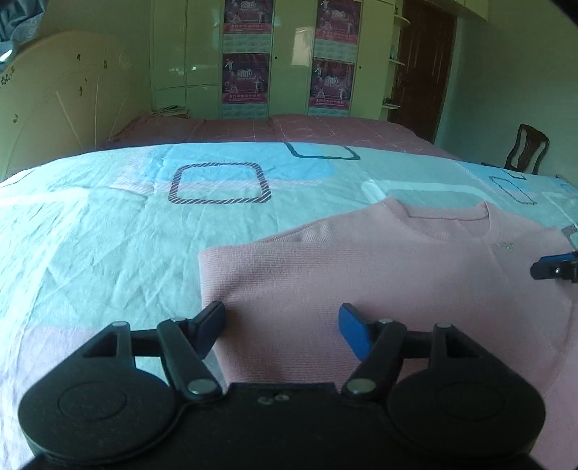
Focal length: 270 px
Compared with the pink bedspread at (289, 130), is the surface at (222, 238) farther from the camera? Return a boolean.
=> False
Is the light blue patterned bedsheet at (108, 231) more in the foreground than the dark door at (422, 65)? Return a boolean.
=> True
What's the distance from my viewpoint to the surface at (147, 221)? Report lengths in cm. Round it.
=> 22 cm.
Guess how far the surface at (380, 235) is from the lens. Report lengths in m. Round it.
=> Estimated at 0.23 m.
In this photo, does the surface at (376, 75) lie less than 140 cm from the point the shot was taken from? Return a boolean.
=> False
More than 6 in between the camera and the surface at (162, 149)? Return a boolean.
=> True
